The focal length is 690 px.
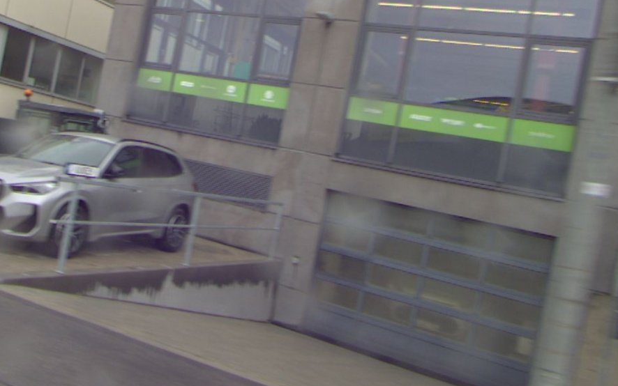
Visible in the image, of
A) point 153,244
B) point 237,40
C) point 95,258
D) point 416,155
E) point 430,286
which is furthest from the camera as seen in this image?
point 237,40

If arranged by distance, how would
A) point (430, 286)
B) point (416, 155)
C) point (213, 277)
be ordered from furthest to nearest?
point (430, 286)
point (416, 155)
point (213, 277)

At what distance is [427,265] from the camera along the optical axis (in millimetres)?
11985

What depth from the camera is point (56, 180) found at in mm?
8108

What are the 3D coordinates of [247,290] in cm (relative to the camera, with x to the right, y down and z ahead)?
(-104, 156, 1144)

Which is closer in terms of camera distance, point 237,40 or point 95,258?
point 95,258

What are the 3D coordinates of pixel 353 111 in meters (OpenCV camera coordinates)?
(0.75, -1.41, 12.63)

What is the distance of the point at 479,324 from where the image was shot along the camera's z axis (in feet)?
38.2

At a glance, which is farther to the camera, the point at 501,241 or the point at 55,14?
the point at 55,14

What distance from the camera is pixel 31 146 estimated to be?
9.71 m

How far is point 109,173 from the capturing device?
9148mm

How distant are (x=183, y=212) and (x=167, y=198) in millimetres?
788

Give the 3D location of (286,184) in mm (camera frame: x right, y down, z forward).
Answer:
(-434, -156, 12772)

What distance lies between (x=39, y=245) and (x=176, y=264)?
2.08 metres

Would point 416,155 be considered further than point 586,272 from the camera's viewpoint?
Yes

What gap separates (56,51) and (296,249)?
14.7 metres

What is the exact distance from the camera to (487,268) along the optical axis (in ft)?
38.2

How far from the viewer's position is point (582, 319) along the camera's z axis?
4035 mm

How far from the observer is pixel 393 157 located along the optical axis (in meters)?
12.3

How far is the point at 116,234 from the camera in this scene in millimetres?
9294

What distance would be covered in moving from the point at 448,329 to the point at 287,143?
160 inches

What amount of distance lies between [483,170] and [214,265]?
4639 mm

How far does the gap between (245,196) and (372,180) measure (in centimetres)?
240
